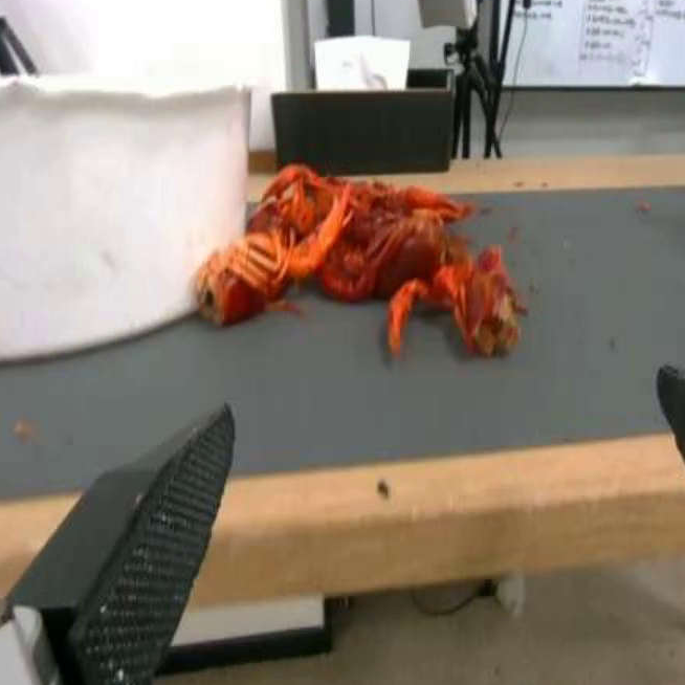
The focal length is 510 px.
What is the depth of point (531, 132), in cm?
290.6
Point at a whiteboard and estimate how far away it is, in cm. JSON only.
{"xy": [604, 31], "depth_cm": 250.8}
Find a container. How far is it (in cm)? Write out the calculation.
Location: (335, 131)
Endpoints: (275, 126), (453, 120)
Size in the image = √((453 − 275)² + (126 − 120)²) = 178 px
True size ≈ 22.6 cm
Depth = focal length × true size ÷ size in the image = 510 × 22.6 ÷ 178 = 64.8 cm
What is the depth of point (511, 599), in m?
1.14
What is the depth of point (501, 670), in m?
1.03
